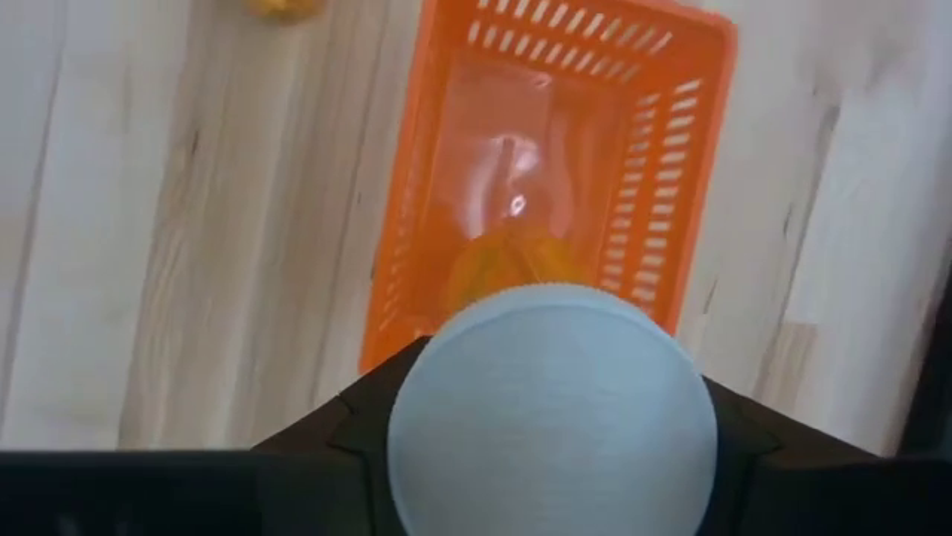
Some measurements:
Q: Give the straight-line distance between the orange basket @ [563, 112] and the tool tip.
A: 143 mm.
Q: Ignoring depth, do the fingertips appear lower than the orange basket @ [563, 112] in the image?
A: Yes.
